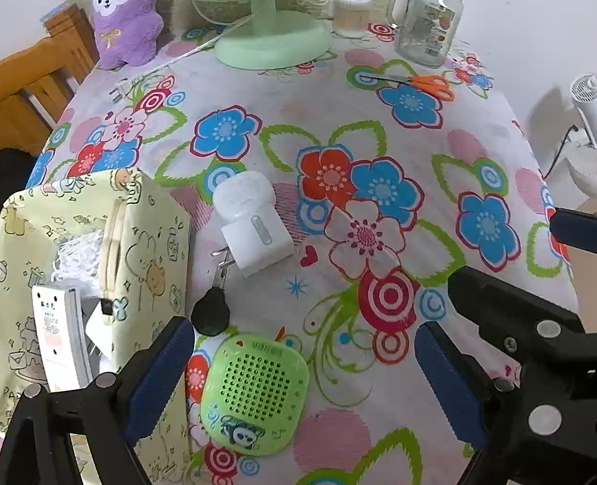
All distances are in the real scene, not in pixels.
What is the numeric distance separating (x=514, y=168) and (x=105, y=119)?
0.535 metres

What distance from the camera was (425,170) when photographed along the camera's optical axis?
0.878 ft

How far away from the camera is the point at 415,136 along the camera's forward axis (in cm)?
28.5

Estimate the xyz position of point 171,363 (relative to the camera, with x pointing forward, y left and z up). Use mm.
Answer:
(91, 45, -43)

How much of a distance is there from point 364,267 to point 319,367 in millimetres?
87

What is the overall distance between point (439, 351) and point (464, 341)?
0.155 metres

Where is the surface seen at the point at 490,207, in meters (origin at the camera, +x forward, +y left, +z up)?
(0.252, -0.196, 0.035)

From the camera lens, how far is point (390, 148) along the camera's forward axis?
278 mm

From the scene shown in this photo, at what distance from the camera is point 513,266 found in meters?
0.228

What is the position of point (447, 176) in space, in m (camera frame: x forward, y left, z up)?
(0.265, -0.151, 0.067)

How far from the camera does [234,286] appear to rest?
229mm

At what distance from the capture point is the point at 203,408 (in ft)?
0.603

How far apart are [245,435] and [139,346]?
0.348 ft

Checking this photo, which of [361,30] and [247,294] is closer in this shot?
[247,294]

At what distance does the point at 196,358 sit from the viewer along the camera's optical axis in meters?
0.206

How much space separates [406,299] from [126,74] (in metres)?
0.505

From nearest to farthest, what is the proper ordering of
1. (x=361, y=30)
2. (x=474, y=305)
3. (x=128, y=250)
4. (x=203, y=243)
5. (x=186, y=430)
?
(x=474, y=305), (x=128, y=250), (x=186, y=430), (x=203, y=243), (x=361, y=30)

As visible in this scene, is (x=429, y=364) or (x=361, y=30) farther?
(x=361, y=30)

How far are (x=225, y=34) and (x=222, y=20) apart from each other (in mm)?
108

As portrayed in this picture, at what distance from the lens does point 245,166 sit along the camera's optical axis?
27.2cm

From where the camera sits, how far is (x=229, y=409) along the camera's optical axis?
184mm

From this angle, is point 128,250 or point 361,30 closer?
point 128,250

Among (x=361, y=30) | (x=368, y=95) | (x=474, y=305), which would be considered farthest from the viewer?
(x=361, y=30)
